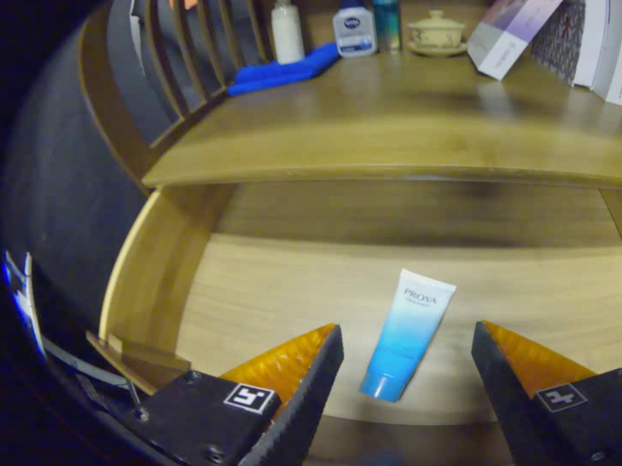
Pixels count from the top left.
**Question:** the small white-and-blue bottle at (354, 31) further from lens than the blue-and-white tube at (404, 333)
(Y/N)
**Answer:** Y.

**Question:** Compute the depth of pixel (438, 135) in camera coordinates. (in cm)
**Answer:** ~15.3 centimetres.

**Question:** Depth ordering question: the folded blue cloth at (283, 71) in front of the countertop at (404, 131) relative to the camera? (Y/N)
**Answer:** N.

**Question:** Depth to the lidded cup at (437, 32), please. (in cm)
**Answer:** ~23.2 centimetres.

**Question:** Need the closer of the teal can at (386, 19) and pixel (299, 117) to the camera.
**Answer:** Pixel (299, 117).

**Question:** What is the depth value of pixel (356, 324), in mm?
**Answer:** ~213 millimetres.

